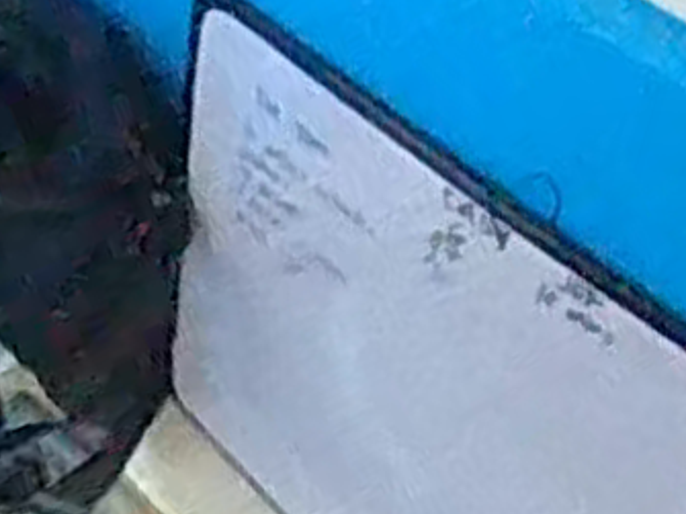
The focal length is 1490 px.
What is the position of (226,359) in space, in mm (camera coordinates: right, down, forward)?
(-63, 56, 816)

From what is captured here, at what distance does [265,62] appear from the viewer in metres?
0.664

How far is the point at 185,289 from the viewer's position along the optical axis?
0.809m

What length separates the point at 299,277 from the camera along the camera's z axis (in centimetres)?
72.7

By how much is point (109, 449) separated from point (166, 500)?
48 mm

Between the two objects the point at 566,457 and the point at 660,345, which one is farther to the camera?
the point at 566,457

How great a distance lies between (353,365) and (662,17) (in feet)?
0.982

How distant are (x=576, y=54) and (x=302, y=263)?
231mm

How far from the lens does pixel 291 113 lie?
2.187ft

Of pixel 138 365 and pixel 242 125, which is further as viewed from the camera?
pixel 138 365

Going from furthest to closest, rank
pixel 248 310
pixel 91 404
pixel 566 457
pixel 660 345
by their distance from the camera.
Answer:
pixel 91 404 → pixel 248 310 → pixel 566 457 → pixel 660 345

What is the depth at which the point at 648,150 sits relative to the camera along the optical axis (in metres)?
0.521

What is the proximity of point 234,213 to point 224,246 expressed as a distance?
2.7 centimetres

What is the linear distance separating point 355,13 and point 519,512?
0.245 meters

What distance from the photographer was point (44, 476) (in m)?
0.865

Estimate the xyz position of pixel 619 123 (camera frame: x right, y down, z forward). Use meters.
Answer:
(0.098, -0.047, 0.523)

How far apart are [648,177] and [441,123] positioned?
3.96 inches

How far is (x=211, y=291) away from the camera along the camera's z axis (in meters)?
0.789

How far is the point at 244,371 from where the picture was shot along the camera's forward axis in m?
0.812

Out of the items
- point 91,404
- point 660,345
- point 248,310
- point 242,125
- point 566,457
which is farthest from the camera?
point 91,404

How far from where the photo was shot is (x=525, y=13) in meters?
0.531

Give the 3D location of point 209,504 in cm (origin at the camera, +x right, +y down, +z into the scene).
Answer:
(-7.4, 13.8, 84.0)
